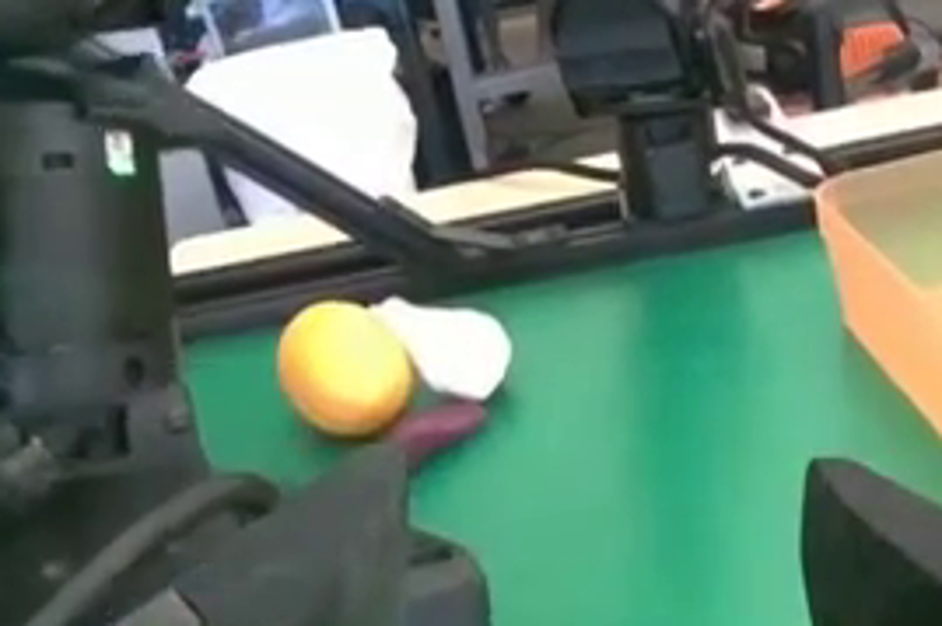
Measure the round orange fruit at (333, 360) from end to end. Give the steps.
Actual size ≈ 7.0 cm
Endpoints: (292, 319), (393, 421)
Size in the image = sqrt((393 - 292)^2 + (421 - 319)^2) = 144 px
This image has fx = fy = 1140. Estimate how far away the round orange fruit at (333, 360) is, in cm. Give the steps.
Distance = focal length * actual size / size in the image = 1140 * 7.0 / 144 = 55.4 cm
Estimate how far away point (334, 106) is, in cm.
246.9
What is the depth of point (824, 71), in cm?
244.7
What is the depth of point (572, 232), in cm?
66.4
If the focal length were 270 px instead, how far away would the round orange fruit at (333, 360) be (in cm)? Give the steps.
Distance = focal length * actual size / size in the image = 270 * 7.0 / 144 = 13.1 cm
